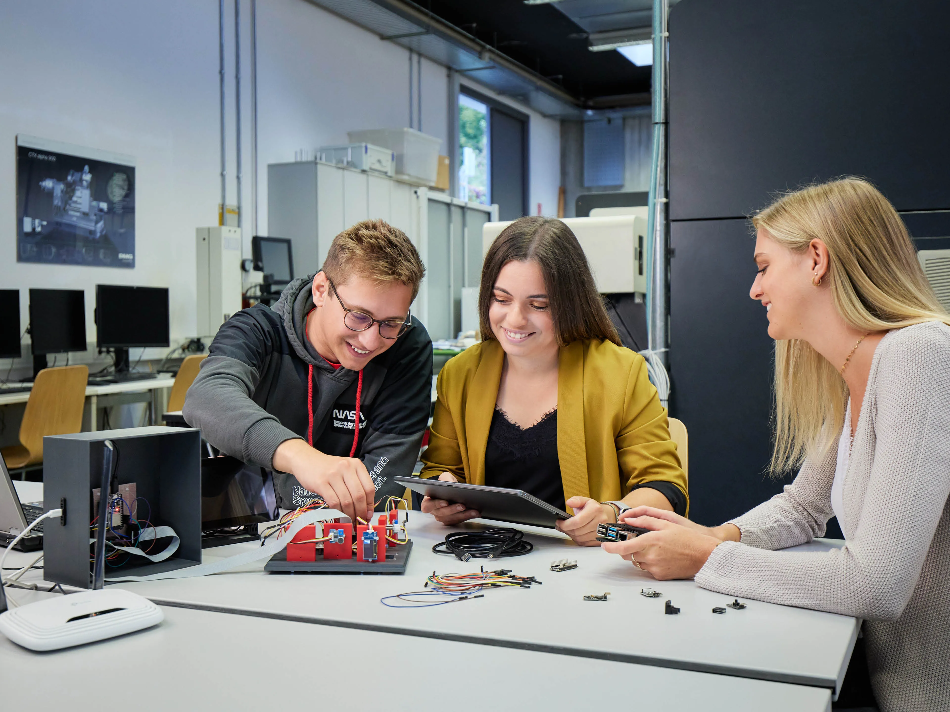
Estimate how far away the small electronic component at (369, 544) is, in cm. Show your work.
Opposite edges: (371, 527), (367, 561)
Real span ≈ 5.7 cm
Apparent span = sqrt((371 - 367)^2 + (561 - 527)^2) = 34 px
Focal length ≈ 790 px
Depth = focal length * real span / apparent span = 790 * 5.7 / 34 = 132.4 cm
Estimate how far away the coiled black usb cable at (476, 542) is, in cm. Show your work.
Opposite edges: (433, 551), (528, 541)
Real span ≈ 17.3 cm
Apparent span = sqrt((528 - 433)^2 + (551 - 541)^2) = 96 px
Depth = focal length * real span / apparent span = 790 * 17.3 / 96 = 142.4 cm
